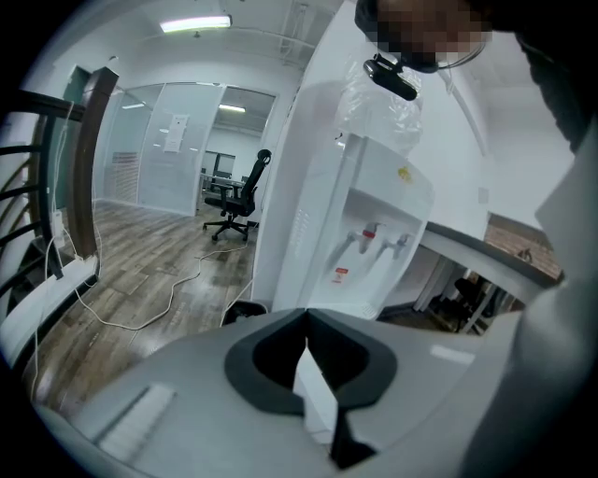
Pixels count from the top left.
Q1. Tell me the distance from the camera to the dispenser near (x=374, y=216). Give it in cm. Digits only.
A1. 29.4

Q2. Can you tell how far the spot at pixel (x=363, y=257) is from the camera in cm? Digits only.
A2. 33.0

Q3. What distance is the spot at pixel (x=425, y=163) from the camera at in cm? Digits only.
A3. 53.4

